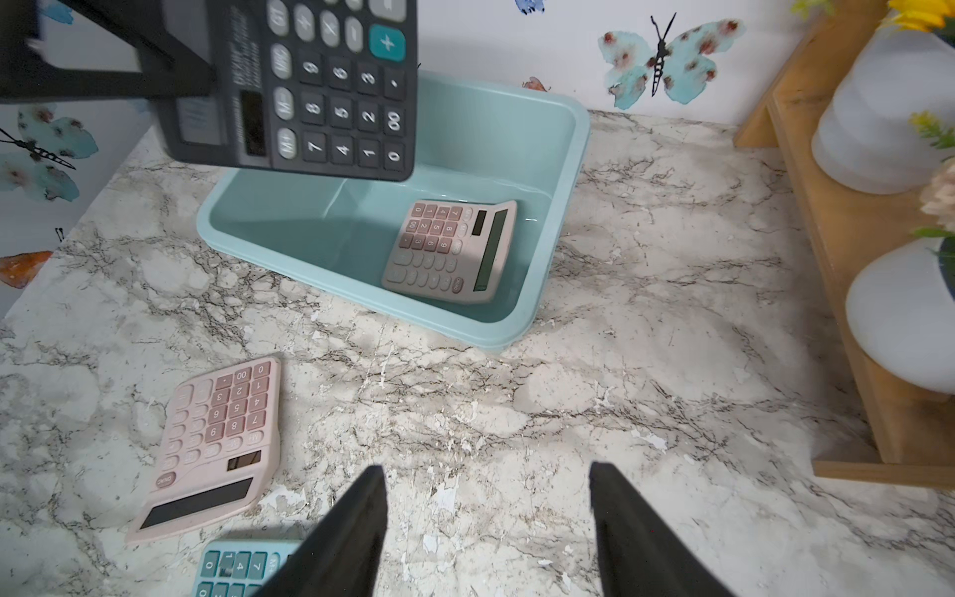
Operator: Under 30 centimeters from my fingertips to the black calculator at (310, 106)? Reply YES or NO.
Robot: YES
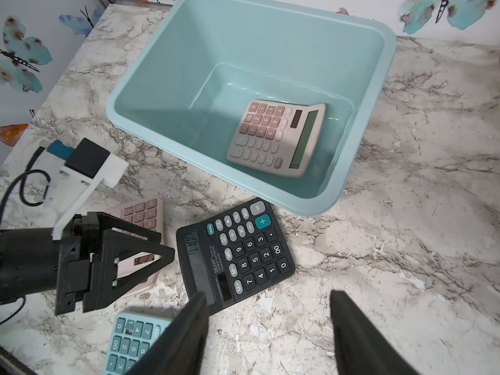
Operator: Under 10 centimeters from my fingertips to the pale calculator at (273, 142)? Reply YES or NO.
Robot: NO
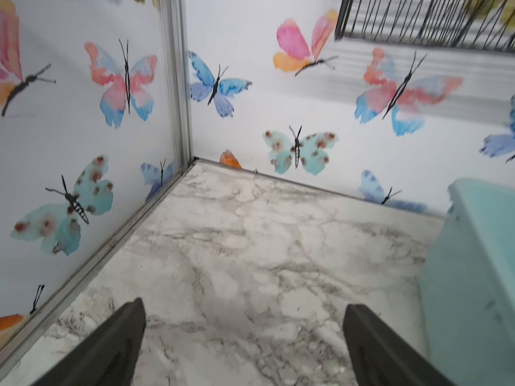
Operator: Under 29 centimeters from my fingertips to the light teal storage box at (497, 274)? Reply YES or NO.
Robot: YES
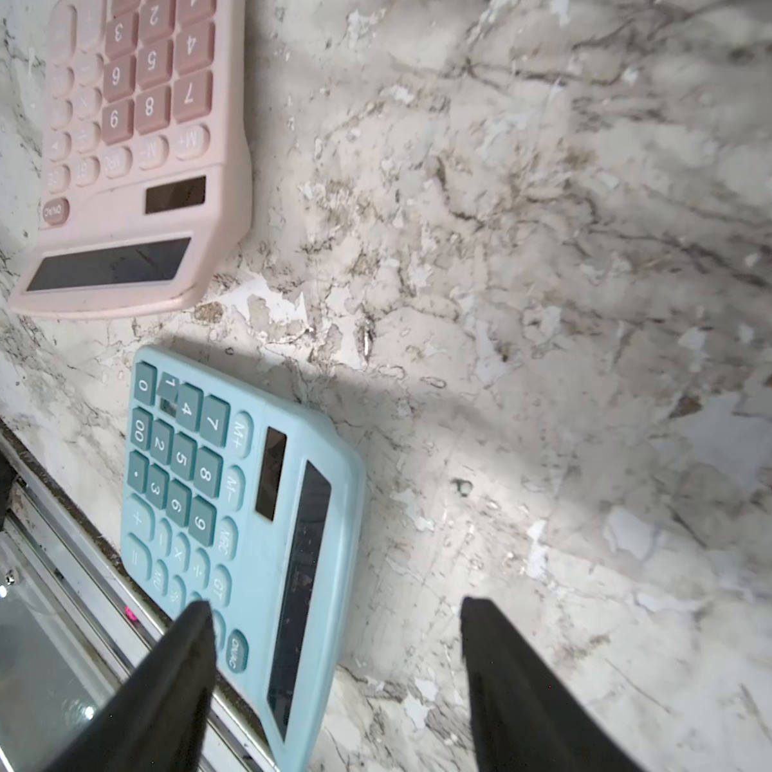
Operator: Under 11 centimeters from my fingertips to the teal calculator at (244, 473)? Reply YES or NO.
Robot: YES
